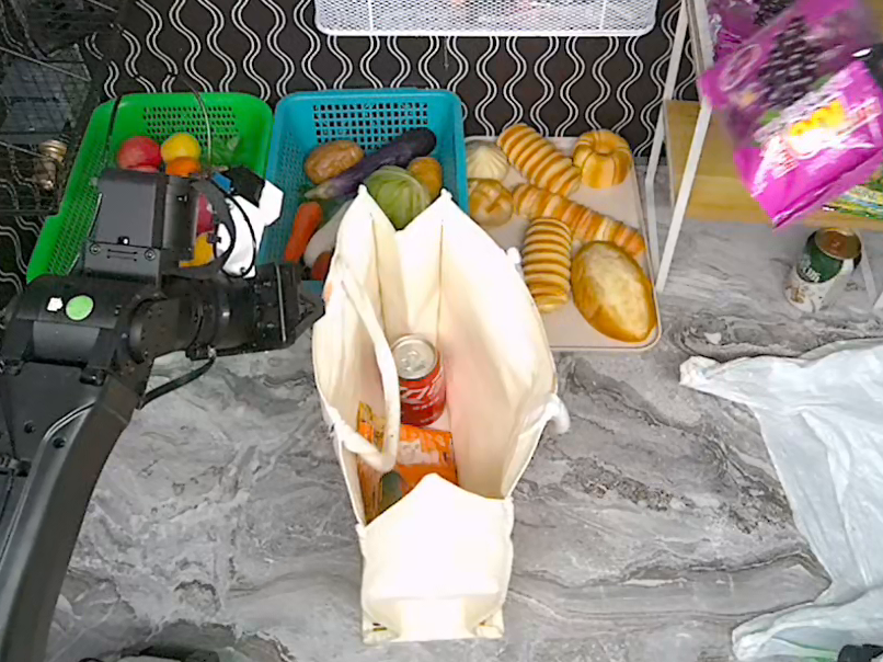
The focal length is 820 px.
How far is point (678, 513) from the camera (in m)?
0.899
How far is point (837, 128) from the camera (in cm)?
57.1
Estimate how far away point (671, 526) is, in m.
0.891
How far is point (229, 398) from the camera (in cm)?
98.4
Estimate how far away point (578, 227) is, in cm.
111.4
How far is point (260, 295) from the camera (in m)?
0.627
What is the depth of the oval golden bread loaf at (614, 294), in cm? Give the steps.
Endpoints: (589, 245), (639, 344)
True size ≈ 14.1 cm
Size in pixels = √((639 − 589)² + (344 − 245)²) = 111 px
Depth = focal length × true size / size in pixels = 820 × 14.1 / 111 = 104.2 cm
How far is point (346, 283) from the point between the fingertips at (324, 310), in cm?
3.7
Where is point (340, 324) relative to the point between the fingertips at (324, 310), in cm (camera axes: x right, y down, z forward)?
0.9, 1.6, 3.5
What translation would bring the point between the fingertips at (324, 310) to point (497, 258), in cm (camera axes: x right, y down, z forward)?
15.5, -4.6, 4.7
